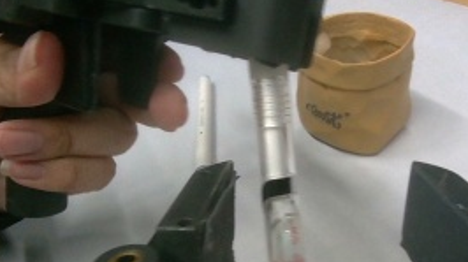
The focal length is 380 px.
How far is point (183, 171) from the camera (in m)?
0.304
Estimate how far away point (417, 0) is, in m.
0.451
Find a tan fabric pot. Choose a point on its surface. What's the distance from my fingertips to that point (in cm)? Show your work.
Where the fingertips would meet: at (313, 194), depth ≈ 11.2 cm
Tan fabric pot: at (354, 81), depth ≈ 23.5 cm
Forward = object depth - fingertip depth = 23.5 - 11.2 = 12.3 cm
Right of the fingertips ≈ 3.5 cm
Down from the fingertips ≈ -6.2 cm
Straight-line distance = √(forward² + right² + down²) = √(12.3² + 3.5² + (-6.2)²) = 14.2 cm
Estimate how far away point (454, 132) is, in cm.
28.2
